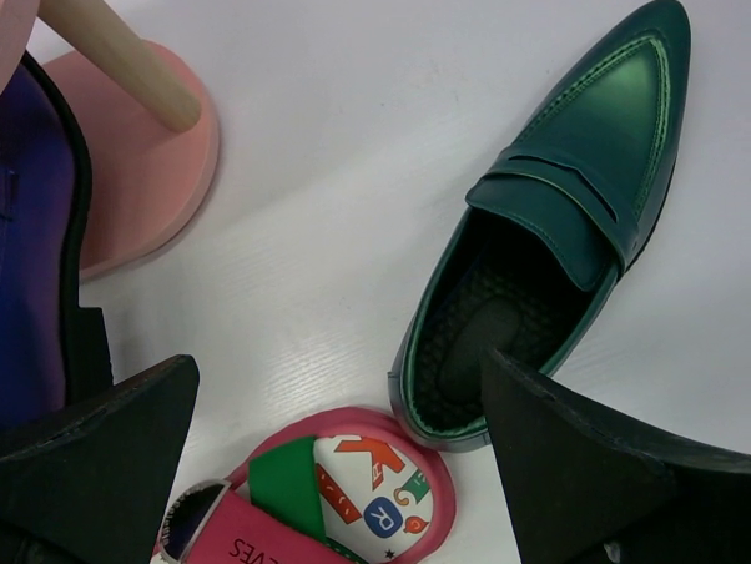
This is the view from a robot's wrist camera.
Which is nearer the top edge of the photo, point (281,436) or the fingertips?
the fingertips
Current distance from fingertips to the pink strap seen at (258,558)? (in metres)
0.168 m
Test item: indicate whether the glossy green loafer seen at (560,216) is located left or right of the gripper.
right
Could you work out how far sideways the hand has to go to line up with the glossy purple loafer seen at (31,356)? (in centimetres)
left by 16.7 cm
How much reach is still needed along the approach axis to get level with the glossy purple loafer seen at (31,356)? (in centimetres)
6.4 cm
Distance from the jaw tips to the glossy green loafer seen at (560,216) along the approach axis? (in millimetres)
105 mm
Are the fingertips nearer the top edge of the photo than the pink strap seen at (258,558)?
yes
